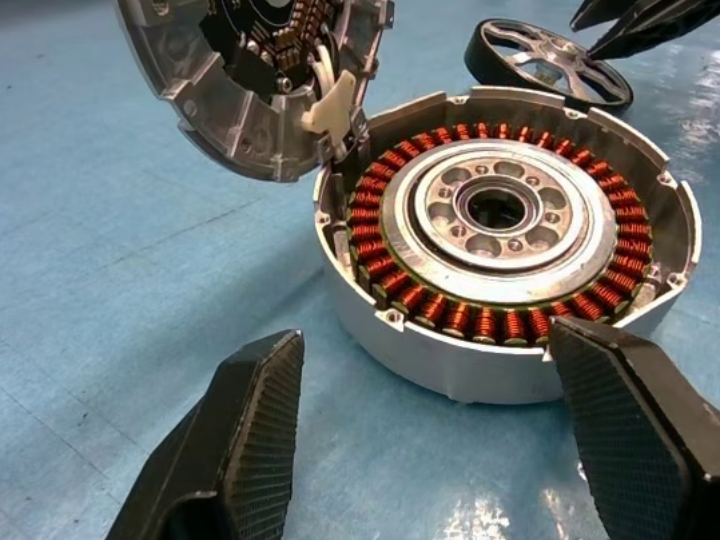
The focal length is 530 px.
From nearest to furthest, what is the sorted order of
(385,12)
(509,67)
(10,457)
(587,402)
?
(587,402) → (10,457) → (385,12) → (509,67)

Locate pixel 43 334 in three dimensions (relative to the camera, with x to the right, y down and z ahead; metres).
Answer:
(-0.087, 0.018, 0.146)

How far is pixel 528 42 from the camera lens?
238 mm

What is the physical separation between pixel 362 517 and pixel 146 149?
18.9 cm

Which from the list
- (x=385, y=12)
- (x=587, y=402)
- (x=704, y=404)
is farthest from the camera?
(x=385, y=12)

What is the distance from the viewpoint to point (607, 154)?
15.8cm

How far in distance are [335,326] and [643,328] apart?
7.9cm

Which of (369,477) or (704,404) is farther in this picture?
(369,477)

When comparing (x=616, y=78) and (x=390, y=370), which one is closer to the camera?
(x=390, y=370)

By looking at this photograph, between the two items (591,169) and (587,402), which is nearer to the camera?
(587,402)

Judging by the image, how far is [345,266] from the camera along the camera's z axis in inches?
5.37

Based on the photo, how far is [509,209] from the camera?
0.15m

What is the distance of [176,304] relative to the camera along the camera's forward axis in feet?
0.51

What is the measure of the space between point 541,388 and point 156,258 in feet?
0.41

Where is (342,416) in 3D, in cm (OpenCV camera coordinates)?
(-0.4, 3.5, 12.5)

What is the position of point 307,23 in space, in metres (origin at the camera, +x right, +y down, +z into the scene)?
(-0.013, -0.062, 0.133)

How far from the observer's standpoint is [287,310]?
0.504 ft

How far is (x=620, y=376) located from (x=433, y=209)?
2.96 inches

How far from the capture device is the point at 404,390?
0.13m

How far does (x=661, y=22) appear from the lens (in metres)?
0.22

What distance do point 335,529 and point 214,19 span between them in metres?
0.10

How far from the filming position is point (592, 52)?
238 mm

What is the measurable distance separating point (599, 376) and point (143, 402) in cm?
10.3
